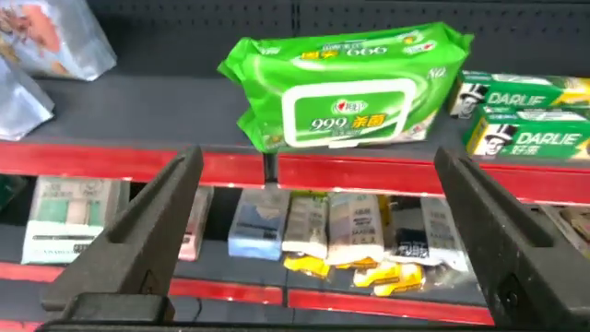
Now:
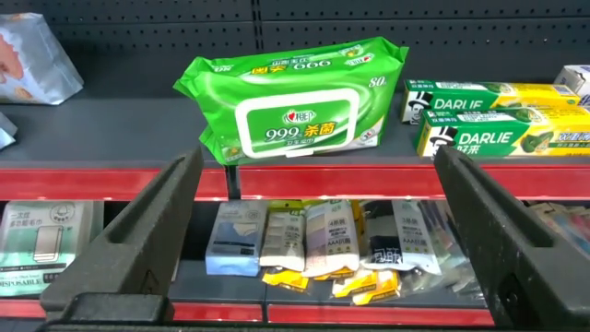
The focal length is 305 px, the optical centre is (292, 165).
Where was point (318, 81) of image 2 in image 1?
[374, 70]
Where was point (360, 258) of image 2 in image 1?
[385, 250]
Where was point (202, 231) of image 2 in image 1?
[226, 211]
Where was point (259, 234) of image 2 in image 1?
[282, 219]
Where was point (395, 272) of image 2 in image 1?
[419, 266]
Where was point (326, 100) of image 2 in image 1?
[380, 90]
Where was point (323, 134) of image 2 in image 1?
[371, 126]
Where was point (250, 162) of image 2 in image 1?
[288, 151]
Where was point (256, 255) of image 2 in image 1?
[279, 240]
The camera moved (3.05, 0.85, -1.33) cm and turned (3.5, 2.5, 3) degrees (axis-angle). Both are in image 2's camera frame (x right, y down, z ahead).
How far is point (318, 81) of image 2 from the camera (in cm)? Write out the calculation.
Match in image 1: (374, 70)
Lens distortion: small
Corrected for the turn = (374, 70) rotated by (-3.5, -2.5, -3) degrees = (354, 87)
Shift in x = 354 − 318 = 36 px
Pixels from centre = 354 − 292 = 62 px
Depth = (focal length × move right − pixels from centre × move ahead) ÷ shift = (305 × 3.05 − 62 × (-1.33)) ÷ 36 = (930.25 − (-82.46)) ÷ 36 = 1012.71 ÷ 36 = 28.1 cm
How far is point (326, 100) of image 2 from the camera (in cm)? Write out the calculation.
Match in image 1: (380, 90)
Lens distortion: small
Corrected for the turn = (380, 90) rotated by (-3.5, -2.5, -3) degrees = (361, 106)
Shift in x = 361 − 326 = 35 px
Pixels from centre = 361 − 292 = 69 px
Depth = (focal length × move right − pixels from centre × move ahead) ÷ shift = (305 × 3.05 − 69 × (-1.33)) ÷ 35 = (930.25 − (-91.77)) ÷ 35 = 1022.02 ÷ 35 = 29.2 cm
